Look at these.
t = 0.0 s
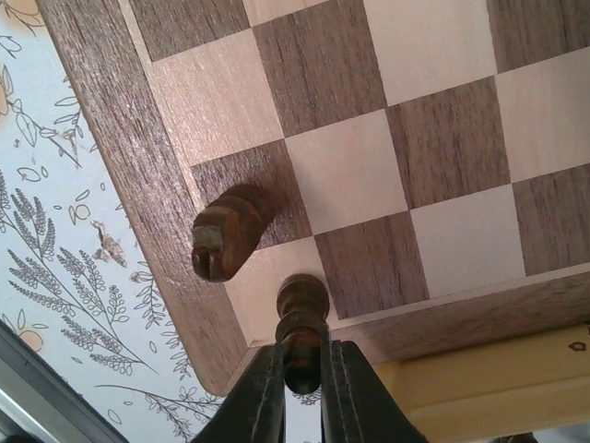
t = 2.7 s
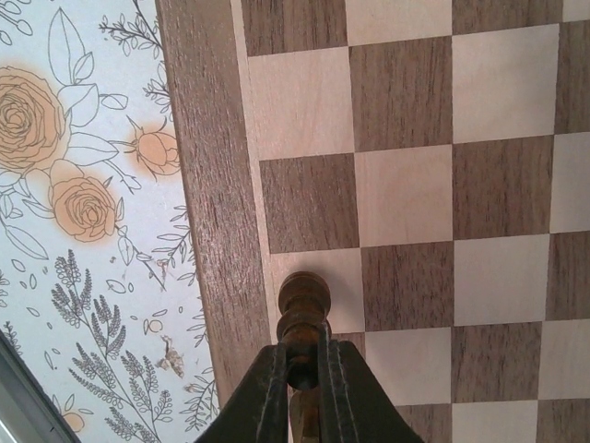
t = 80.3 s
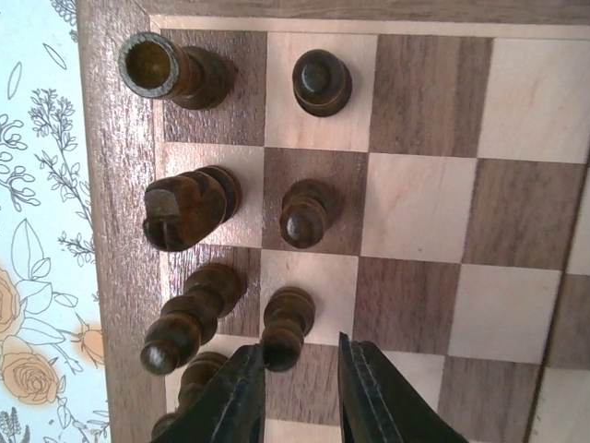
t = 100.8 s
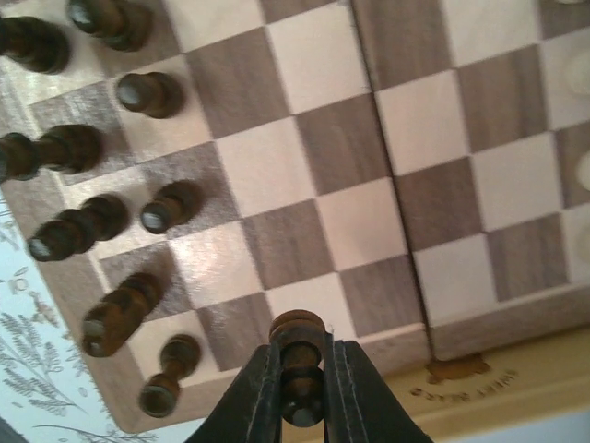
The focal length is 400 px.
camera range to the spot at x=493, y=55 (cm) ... 13.3
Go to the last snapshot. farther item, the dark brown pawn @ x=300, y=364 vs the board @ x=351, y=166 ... board
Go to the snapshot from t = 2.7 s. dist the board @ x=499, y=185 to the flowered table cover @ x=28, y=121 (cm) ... 17.0
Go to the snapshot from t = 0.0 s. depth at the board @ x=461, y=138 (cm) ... 11.0
